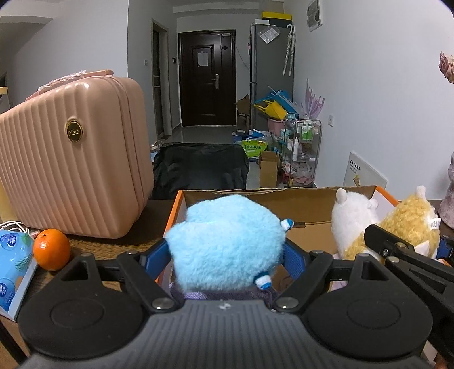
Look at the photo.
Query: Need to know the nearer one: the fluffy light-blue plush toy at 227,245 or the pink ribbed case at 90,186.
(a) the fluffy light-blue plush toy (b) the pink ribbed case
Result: (a) the fluffy light-blue plush toy
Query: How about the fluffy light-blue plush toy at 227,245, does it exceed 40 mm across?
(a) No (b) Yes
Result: (b) Yes
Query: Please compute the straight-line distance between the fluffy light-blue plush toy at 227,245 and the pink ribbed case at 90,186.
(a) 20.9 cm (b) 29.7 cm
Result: (a) 20.9 cm
